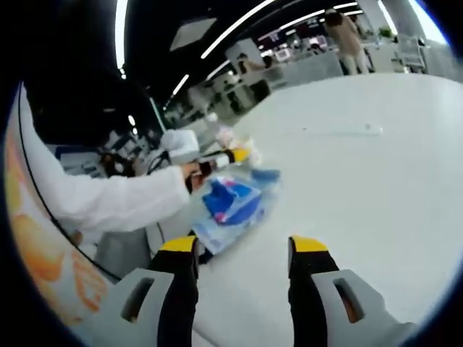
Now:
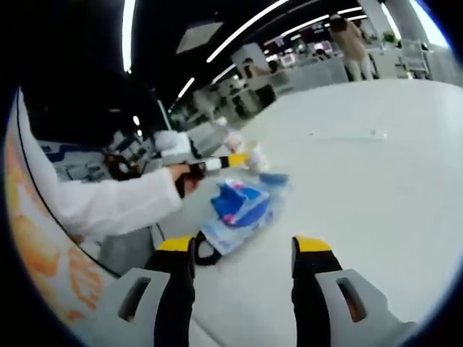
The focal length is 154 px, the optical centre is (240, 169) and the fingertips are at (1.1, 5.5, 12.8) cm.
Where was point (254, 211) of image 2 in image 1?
[245, 209]
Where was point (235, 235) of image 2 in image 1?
[226, 233]
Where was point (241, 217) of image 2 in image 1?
[232, 215]
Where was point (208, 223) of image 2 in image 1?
[200, 222]
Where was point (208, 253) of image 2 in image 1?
[201, 252]
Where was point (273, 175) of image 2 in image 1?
[265, 171]
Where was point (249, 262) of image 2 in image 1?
[241, 261]
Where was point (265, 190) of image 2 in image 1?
[256, 187]
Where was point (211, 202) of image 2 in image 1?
[203, 200]
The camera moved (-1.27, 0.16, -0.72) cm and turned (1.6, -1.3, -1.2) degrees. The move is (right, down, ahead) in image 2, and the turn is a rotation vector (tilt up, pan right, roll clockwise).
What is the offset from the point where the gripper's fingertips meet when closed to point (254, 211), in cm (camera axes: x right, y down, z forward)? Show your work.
Same point in image 1: (245, 209)
Lens distortion: small
Without the rotation = (245, 209) rotated by (-1.6, 1.3, 1.2) degrees = (248, 214)
Disparity in x = 248 − 254 = -6 px, too small to triangulate
Depth ≈ 29.8 cm
Right of the camera ≈ 2.9 cm
Down from the camera ≈ 8.6 cm
From the fingertips = (right, down, depth) − fingertips = (2.9, 8.6, 29.8) − (1.1, 5.5, 12.8) = (1.8, 3.1, 17.0) cm
Between the fingers? no
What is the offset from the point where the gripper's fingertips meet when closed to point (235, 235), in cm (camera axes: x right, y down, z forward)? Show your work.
Same point in image 1: (226, 233)
Lens distortion: small
Without the rotation = (226, 233) rotated by (-1.6, 1.3, 1.2) degrees = (228, 238)
Disparity in x = 228 − 235 = -7 px, too small to triangulate
Depth ≈ 27.5 cm
Right of the camera ≈ -0.9 cm
Down from the camera ≈ 12.7 cm
From the fingertips = (right, down, depth) − fingertips = (-0.9, 12.7, 27.5) − (1.1, 5.5, 12.8) = (-2.0, 7.2, 14.7) cm
Between the fingers? no
